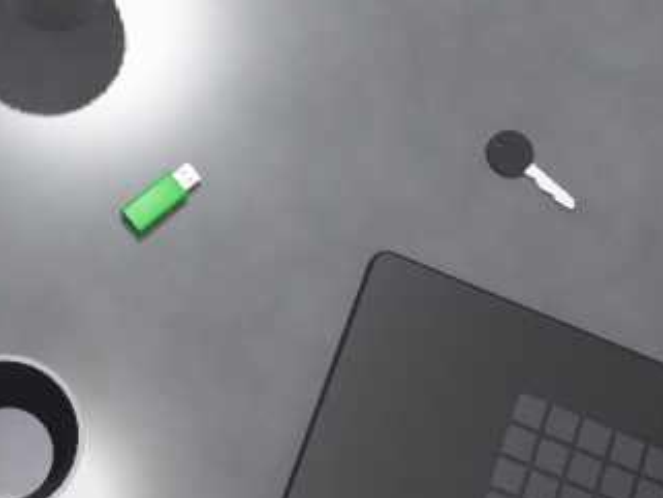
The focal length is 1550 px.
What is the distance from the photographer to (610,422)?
891 mm

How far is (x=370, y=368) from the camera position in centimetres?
87.3

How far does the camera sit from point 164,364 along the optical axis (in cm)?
86.5

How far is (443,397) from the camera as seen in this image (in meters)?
0.88

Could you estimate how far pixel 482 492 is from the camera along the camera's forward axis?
87.0 cm
